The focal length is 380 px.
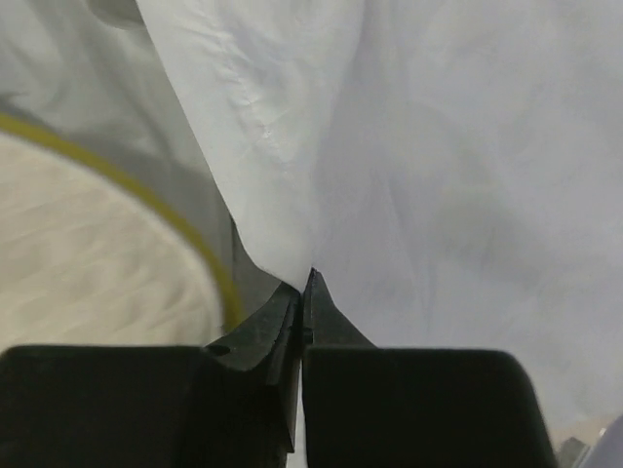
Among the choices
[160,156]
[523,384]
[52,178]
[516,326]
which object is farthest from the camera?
[516,326]

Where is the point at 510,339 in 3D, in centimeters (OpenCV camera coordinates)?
(18.3, 9.7, 34.6)

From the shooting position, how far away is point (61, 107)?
22.8cm

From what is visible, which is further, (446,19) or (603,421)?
(603,421)

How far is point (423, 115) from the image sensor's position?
28.0 cm

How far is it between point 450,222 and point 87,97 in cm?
26.9

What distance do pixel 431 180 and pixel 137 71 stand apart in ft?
0.711

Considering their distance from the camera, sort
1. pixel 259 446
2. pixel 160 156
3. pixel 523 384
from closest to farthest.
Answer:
1. pixel 523 384
2. pixel 259 446
3. pixel 160 156

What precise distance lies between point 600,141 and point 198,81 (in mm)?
316

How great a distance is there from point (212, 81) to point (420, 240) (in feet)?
0.632

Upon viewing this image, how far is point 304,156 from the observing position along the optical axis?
0.253 meters

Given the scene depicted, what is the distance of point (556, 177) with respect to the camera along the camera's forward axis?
0.310 meters

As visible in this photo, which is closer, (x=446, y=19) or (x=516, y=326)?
(x=446, y=19)

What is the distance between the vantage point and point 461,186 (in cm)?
30.0

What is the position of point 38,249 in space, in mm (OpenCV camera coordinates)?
(-150, 8, 212)

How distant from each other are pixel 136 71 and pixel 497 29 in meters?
0.251

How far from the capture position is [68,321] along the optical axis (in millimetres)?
233

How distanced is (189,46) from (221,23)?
0.022 m

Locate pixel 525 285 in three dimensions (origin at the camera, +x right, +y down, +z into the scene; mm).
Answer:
(189, 45, 333)

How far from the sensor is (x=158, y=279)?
22.3 centimetres

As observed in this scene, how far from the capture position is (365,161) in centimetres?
28.2

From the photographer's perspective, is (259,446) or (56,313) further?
(56,313)

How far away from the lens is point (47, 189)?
0.193 meters
